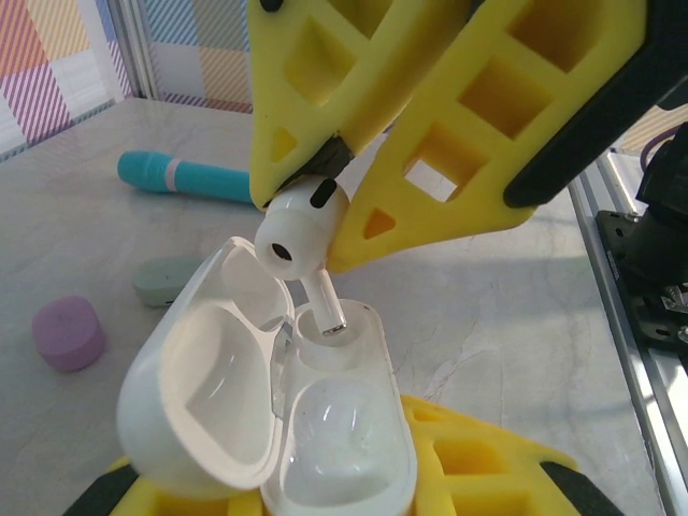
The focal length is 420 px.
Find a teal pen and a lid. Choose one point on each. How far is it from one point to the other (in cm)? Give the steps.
Teal pen: pixel (183, 175), depth ≈ 46.3 cm
Lid: pixel (199, 398), depth ≈ 6.3 cm
Difference across the image ≈ 18.7 cm
Depth difference = 46.3 − 6.3 = 40.0 cm
Total distance = √(difference across the image² + depth difference²) = √(18.7² + 40.0²) = 44.2 cm
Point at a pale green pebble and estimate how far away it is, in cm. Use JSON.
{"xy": [167, 282], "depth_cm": 34.1}
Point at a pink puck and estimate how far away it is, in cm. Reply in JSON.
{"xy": [68, 333], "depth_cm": 29.6}
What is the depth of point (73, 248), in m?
0.407
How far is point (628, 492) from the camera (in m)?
0.251
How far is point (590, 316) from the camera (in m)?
0.363
